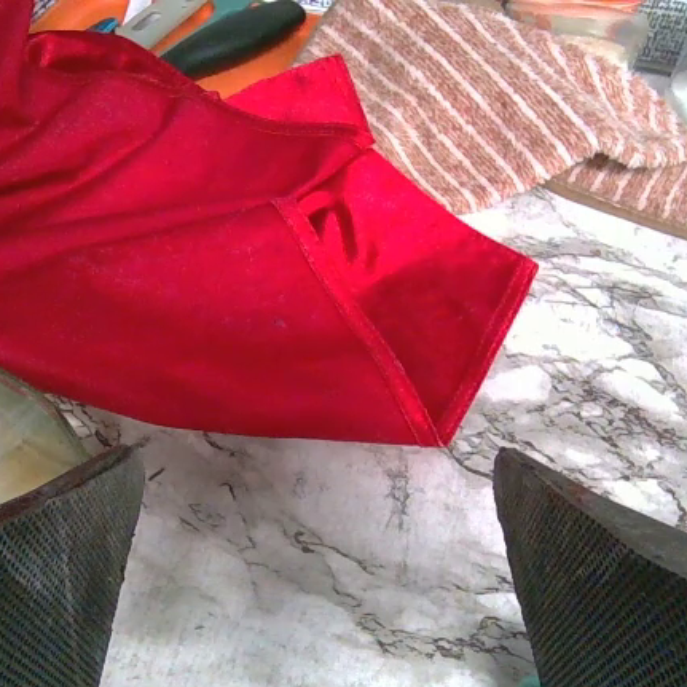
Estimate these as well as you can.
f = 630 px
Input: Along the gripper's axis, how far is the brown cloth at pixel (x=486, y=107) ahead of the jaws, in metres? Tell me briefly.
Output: Approx. 0.221 m.
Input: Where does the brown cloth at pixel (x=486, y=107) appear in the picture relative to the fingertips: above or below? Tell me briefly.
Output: In the picture, the brown cloth at pixel (x=486, y=107) is above the fingertips.
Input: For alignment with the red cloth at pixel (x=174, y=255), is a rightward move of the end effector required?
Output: No.
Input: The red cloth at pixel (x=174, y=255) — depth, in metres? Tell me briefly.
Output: 0.224 m from the camera.
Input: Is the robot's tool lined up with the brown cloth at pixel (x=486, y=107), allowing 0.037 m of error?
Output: No.
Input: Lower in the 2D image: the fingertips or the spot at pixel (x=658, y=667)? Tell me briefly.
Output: In the 2D image, the spot at pixel (x=658, y=667) appears lower than the fingertips.
